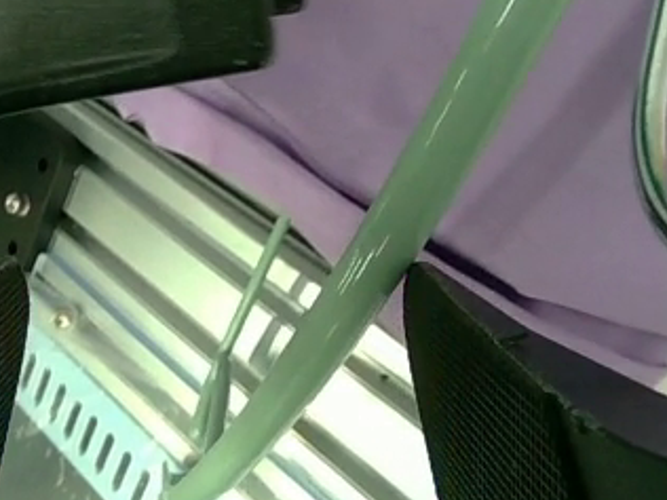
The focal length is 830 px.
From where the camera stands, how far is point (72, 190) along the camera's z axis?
1.081 feet

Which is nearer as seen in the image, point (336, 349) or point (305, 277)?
point (336, 349)

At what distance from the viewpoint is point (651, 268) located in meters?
0.205

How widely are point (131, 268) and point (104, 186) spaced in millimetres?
35

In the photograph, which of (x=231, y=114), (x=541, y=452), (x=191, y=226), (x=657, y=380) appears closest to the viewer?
(x=541, y=452)

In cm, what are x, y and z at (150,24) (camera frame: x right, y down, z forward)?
(-2.2, -2.7, 9.7)

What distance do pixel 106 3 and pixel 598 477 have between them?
74mm

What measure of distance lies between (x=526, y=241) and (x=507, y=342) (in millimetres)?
108

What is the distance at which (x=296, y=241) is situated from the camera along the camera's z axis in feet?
0.893

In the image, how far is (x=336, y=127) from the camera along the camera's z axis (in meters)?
0.235

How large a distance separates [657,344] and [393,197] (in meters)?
0.104

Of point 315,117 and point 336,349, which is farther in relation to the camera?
point 315,117

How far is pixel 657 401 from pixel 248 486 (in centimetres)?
21.1

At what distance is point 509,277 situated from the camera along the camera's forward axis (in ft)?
0.724

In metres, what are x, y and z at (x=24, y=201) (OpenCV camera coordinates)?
(-0.128, -0.020, 0.330)

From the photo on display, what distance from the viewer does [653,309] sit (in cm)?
20.8

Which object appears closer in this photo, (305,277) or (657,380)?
(657,380)

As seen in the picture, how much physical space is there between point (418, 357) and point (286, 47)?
0.119m

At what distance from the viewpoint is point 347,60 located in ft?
0.746

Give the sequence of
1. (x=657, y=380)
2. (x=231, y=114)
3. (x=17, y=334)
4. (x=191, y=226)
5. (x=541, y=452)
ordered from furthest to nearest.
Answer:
(x=191, y=226) > (x=231, y=114) > (x=657, y=380) > (x=17, y=334) > (x=541, y=452)

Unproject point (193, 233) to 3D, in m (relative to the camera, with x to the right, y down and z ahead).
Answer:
(-0.051, -0.006, 0.297)

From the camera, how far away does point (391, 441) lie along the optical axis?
0.259 metres

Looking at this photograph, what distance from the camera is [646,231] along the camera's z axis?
20.3 centimetres
